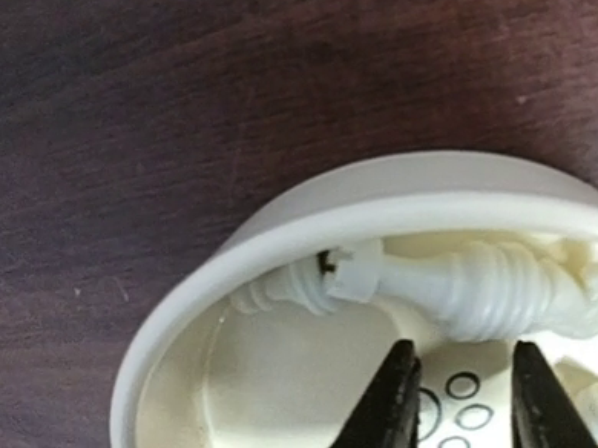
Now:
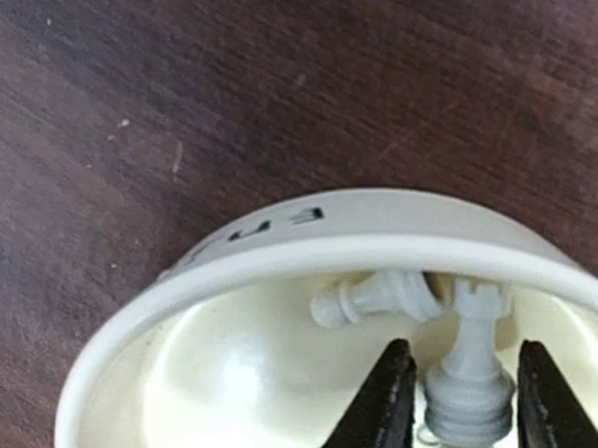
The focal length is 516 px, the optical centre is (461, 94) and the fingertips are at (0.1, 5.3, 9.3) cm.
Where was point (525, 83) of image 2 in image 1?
[293, 24]
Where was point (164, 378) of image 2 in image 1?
out of view
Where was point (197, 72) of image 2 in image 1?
[84, 220]
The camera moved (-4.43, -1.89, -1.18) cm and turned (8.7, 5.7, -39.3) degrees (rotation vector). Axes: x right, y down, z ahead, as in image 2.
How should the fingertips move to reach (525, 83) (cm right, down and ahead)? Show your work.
In image 1: (293, 24)
Lens distortion: small
Without the rotation = (293, 24) rotated by (-8.7, -5.7, 39.3) degrees = (301, -12)
Shift in x = 301 - 525 = -224 px
Pixels from centre = 301 - 461 = -160 px
Depth = (focal length × move right - pixels from centre × move ahead) / shift = (516 × (-4.43) - (-160) × (-1.18)) / (-224) = (-2285.88 - 188.8) / (-224) = -2474.68 / (-224) = 11.0 cm
Right of the camera = (x - centre x) × depth / focal length = (525 - 461) × 11.0 / 516 = 1.4 cm
Down from the camera = (y - centre y) × depth / focal length = (83 - 94) × 11.0 / 516 = -0.2 cm
Offset = (right, down, depth) - fingertips = (1.4, -0.2, 11.0) - (0.1, 5.3, 9.3) = (1.3, -5.5, 1.7) cm
Would the fingertips close on that exact spot? no
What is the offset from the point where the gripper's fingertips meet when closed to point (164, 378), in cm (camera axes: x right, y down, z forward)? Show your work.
In image 1: out of view, so can't triangulate
Depth by eye ≈ 8.3 cm
Right of the camera ≈ -6.1 cm
Down from the camera ≈ 5.8 cm
Offset = (right, down, depth) - fingertips = (-6.1, 5.8, 8.3) - (0.1, 5.3, 9.3) = (-6.2, 0.5, -1.0) cm
Would the fingertips close on that exact spot? no
